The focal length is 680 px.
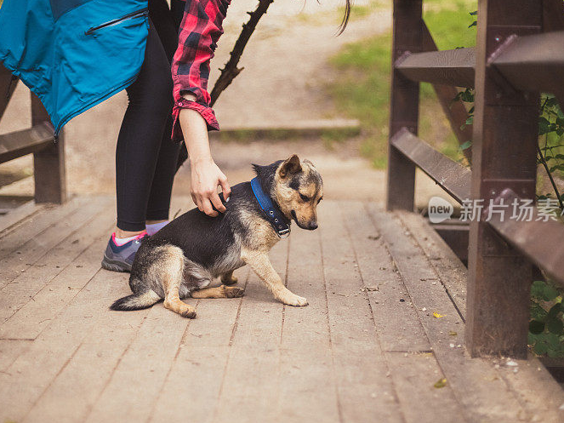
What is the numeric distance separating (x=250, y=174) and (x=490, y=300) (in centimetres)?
483

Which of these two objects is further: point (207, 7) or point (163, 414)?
point (207, 7)

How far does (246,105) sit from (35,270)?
5.71 metres

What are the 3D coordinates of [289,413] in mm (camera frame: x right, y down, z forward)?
(20, 539, 1825)

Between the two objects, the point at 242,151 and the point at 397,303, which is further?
the point at 242,151

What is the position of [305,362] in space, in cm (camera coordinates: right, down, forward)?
(8, 48, 216)

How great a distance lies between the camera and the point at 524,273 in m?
2.12

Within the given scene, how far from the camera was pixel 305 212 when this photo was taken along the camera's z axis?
2.74m

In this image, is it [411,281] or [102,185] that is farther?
[102,185]

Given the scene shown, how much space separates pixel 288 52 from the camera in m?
9.60

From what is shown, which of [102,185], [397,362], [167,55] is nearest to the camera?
[397,362]

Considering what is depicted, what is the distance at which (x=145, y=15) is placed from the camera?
2.88 metres

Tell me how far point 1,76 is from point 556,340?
11.3 ft

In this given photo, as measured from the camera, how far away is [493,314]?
6.98 ft

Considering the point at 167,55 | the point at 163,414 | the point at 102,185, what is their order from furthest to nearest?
the point at 102,185, the point at 167,55, the point at 163,414

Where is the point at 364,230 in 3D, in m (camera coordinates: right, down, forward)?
(0.49, 0.11, 4.04)

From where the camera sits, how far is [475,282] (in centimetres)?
212

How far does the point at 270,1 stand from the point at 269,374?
1.90 meters

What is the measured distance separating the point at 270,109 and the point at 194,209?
5859 millimetres

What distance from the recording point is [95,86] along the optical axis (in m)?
2.77

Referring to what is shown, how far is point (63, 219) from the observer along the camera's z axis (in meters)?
4.19

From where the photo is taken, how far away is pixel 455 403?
188cm

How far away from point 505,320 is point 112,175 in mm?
5363
